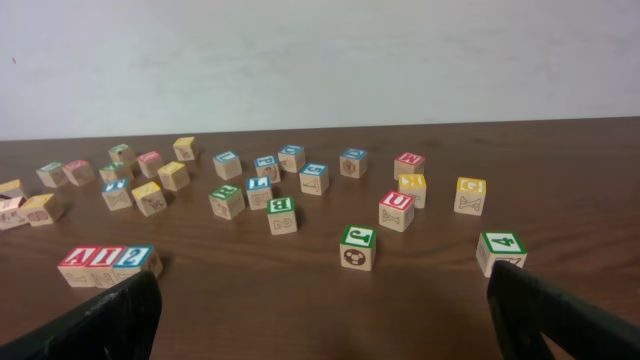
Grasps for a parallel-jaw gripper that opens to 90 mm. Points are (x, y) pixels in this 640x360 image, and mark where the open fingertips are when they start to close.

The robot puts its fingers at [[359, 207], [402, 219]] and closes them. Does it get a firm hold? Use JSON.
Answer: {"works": false, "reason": "finger_hits_object"}

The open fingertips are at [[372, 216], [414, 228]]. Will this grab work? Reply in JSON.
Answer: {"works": true}

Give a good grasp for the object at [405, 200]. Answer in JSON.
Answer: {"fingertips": [[376, 209], [419, 224]]}

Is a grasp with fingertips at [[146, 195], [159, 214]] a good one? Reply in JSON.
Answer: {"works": true}

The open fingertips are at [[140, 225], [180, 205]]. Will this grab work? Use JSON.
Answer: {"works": false, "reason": "misses"}

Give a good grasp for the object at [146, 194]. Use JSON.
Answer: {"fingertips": [[131, 213], [170, 195]]}

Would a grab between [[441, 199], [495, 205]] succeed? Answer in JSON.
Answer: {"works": true}

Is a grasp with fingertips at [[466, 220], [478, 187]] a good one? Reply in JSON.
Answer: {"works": true}

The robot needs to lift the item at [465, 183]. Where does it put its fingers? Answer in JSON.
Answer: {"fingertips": [[445, 197], [493, 206]]}

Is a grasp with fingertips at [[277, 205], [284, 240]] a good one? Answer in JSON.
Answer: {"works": true}

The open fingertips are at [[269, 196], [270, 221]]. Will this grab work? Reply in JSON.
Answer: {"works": false, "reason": "finger_hits_object"}

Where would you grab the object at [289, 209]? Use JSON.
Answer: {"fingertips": [[261, 224], [305, 218]]}

